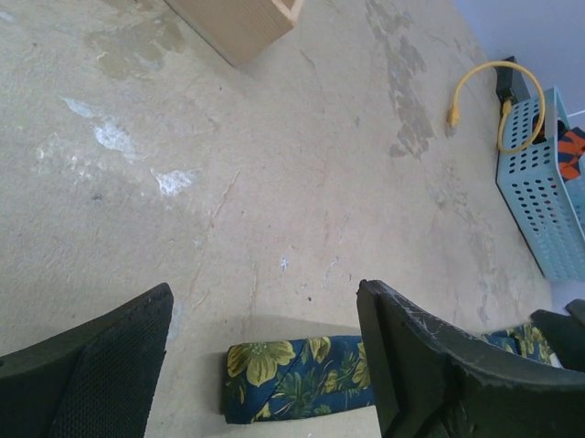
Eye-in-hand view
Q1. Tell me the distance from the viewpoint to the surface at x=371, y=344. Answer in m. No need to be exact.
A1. Its depth is about 0.14m.

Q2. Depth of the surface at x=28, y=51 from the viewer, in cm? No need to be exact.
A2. I'd say 16cm.

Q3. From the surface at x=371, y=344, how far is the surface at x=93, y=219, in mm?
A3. The distance is about 129mm.

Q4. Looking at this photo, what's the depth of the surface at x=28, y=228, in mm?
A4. 155mm from the camera.

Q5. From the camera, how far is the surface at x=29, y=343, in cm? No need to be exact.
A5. Roughly 15cm from the viewpoint.

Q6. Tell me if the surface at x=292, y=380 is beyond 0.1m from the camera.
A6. Yep.

